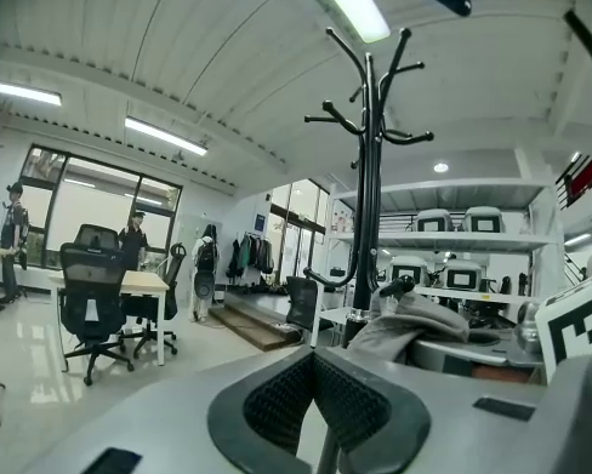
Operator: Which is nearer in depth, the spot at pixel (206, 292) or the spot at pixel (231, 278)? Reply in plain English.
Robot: From the camera's viewpoint, the closer of the spot at pixel (206, 292) and the spot at pixel (231, 278) is the spot at pixel (206, 292).
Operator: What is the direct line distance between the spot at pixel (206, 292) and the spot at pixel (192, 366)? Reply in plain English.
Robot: The distance separating the spot at pixel (206, 292) and the spot at pixel (192, 366) is roughly 1.40 meters.
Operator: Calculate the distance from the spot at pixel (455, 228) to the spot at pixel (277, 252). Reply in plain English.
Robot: The distance of the spot at pixel (455, 228) from the spot at pixel (277, 252) is about 4.17 meters.
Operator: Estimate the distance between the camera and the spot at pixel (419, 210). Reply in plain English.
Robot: The z-distance from the camera to the spot at pixel (419, 210) is 1.70 meters.
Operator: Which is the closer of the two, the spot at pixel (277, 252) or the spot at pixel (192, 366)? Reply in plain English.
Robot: In this photo, of the spot at pixel (277, 252) and the spot at pixel (192, 366), the one closer to the camera is the spot at pixel (192, 366).
